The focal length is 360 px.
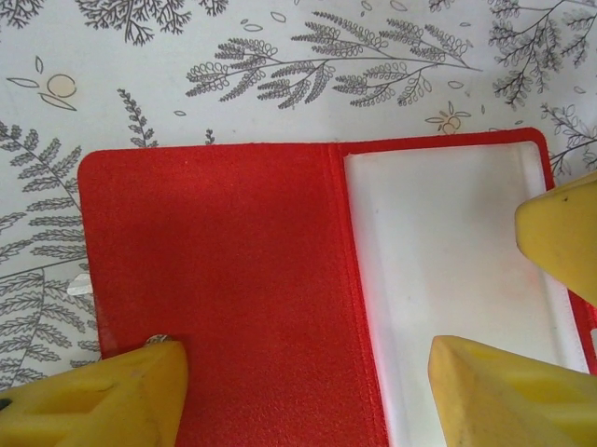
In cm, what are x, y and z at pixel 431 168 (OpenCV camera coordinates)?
(4.6, -2.0, 12.9)

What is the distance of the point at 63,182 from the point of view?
10.2 cm

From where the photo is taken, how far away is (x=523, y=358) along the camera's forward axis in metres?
0.076

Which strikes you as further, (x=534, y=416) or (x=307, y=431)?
(x=307, y=431)

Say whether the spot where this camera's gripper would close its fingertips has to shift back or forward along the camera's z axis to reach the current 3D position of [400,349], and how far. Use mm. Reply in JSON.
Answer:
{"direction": "forward", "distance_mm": 23}

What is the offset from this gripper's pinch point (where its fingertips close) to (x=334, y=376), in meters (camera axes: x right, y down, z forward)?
(0.008, 0.012, 0.016)

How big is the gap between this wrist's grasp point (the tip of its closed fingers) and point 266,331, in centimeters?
1.8

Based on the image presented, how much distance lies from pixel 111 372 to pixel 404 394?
0.086m

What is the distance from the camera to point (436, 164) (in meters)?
0.130

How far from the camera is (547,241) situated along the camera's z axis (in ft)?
0.315

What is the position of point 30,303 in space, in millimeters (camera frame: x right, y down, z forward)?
(-72, 21, 96)

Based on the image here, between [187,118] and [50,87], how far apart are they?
0.127 feet

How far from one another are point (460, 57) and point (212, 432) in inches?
6.14

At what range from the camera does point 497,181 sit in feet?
0.441

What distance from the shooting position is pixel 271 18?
0.124 metres

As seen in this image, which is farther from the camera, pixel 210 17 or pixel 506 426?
pixel 210 17

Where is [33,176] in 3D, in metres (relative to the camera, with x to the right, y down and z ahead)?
(-0.075, -0.013, 0.100)

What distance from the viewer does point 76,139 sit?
0.341ft

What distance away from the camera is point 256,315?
10.7 cm

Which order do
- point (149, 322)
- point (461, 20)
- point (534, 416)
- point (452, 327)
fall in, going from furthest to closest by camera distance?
point (461, 20) > point (452, 327) > point (149, 322) > point (534, 416)

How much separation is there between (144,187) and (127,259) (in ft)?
0.069

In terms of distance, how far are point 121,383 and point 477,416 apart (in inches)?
2.74

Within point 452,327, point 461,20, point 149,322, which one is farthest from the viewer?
point 461,20

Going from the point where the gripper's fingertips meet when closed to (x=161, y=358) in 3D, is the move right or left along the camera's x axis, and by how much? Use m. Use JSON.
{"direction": "left", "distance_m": 0.033}

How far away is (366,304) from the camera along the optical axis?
116mm

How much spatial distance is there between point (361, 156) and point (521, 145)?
0.066 metres

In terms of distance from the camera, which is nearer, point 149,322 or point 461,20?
point 149,322
